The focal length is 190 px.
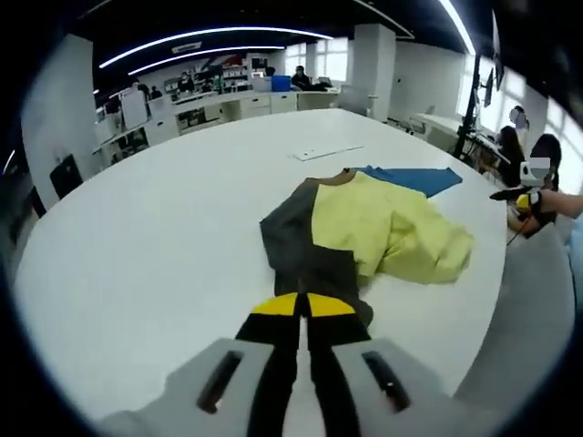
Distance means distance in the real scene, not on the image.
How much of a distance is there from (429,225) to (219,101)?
2360mm

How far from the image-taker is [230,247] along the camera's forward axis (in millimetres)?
283

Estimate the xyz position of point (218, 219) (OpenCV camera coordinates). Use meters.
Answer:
(-0.150, 0.011, 0.328)

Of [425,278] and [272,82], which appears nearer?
[425,278]

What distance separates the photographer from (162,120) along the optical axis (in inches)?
56.33

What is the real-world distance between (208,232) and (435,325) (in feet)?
1.262

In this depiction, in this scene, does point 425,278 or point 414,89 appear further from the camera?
point 414,89

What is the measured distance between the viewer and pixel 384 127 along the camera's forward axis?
2.871ft

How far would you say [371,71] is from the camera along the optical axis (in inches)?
123.92

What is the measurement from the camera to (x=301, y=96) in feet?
8.206

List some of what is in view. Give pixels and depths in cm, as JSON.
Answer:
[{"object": "flat blue template", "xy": [419, 178], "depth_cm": 46.1}, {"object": "white table", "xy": [164, 246], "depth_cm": 27.3}, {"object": "thin white strip", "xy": [326, 152], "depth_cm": 55.6}]

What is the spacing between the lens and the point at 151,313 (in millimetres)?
180

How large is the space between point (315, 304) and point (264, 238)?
0.199 meters

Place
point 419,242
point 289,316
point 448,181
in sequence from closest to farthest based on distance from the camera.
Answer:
1. point 289,316
2. point 419,242
3. point 448,181

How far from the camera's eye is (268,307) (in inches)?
3.62

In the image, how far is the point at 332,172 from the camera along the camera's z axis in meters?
0.465

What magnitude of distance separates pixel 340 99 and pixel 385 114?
6.797 feet

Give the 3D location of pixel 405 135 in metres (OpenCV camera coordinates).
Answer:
(0.543, -0.404, 0.826)
